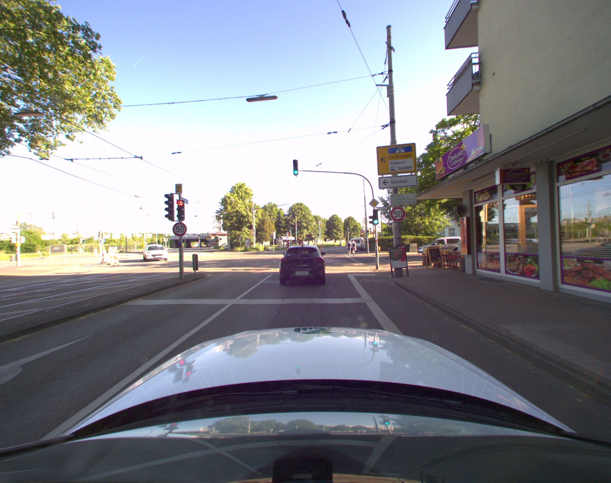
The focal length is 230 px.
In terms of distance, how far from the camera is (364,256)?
75.6ft

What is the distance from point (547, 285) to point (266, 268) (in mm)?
11519

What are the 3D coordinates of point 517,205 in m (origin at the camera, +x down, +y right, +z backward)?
(-1.29, 7.89, -8.70)

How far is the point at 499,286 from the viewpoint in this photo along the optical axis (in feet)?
20.6

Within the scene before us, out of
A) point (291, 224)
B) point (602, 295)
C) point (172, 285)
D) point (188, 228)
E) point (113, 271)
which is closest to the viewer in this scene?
point (602, 295)

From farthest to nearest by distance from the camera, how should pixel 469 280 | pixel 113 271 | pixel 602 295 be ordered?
1. pixel 113 271
2. pixel 469 280
3. pixel 602 295

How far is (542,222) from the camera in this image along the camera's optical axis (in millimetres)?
5711

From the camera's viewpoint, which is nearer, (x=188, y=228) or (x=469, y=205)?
(x=469, y=205)

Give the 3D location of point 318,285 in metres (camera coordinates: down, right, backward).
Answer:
(1.56, 0.31, -7.95)

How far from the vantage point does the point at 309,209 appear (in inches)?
3004

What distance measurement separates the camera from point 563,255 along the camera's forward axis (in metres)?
5.32

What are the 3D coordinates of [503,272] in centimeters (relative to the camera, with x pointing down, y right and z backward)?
(99, 607, -716)

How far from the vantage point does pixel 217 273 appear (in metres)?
11.6

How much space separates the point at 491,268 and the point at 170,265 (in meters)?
19.4

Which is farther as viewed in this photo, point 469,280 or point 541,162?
point 469,280

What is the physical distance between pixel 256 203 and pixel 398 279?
169 ft

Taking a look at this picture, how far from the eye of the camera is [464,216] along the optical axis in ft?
29.3

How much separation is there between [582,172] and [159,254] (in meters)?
27.5

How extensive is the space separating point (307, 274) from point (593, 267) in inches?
265

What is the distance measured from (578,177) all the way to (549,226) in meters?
1.18

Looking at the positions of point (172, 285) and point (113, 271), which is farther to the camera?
point (113, 271)

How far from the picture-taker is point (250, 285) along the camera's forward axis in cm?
812

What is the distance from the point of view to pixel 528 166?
223 inches
